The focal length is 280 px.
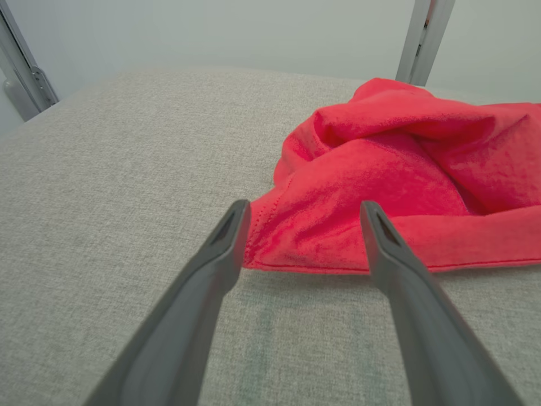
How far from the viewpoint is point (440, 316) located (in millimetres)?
60

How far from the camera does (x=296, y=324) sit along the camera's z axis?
14.4 centimetres

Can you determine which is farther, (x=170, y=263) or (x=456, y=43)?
(x=456, y=43)

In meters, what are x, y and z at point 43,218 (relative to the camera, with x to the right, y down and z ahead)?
(-0.156, 0.011, 0.199)

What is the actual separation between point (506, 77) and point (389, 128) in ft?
2.210

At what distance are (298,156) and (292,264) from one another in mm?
74

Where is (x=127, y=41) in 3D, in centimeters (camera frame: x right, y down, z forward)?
(-34.7, -39.4, 67.5)

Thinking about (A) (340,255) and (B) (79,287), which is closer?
(A) (340,255)

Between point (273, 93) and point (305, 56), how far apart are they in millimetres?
380

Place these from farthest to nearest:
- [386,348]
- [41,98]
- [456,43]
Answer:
[41,98], [456,43], [386,348]

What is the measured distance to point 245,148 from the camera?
24.2cm

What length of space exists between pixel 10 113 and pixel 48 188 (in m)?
0.699

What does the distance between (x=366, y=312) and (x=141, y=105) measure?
0.301 meters

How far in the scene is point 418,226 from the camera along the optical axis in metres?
0.142

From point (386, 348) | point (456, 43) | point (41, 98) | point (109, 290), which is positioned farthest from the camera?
point (41, 98)

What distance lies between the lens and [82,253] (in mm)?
178

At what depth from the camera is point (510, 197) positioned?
6.16 inches

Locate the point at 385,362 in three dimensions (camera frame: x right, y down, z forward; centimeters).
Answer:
(5.6, 7.8, 13.0)

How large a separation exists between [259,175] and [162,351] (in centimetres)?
16.5

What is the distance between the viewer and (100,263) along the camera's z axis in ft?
0.569

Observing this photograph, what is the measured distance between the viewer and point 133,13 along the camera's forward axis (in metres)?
0.627

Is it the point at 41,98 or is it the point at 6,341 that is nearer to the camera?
the point at 6,341

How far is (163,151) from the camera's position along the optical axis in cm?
24.3
